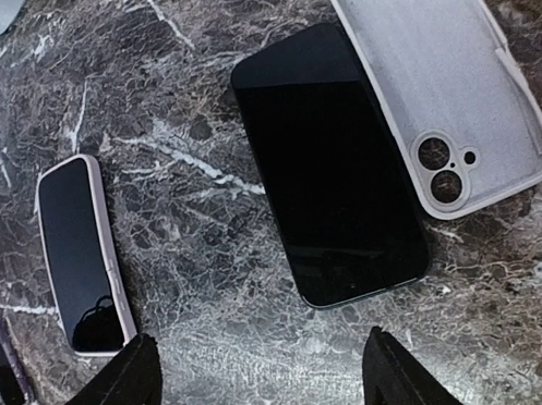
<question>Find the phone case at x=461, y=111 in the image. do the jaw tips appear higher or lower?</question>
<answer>The jaw tips are lower in the image.</answer>
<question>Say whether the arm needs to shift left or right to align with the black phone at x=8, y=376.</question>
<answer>Pretty sure it's left.</answer>
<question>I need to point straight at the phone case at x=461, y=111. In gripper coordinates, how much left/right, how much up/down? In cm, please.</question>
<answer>Go 9.9cm right and 3.9cm up.</answer>
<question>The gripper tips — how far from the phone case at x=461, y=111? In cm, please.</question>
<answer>Looks like 14.6cm.</answer>
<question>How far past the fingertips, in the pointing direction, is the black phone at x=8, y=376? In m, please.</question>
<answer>Approx. 0.102m.</answer>
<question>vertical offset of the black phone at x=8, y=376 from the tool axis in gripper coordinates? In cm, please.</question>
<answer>You'd move 24.4cm down.</answer>
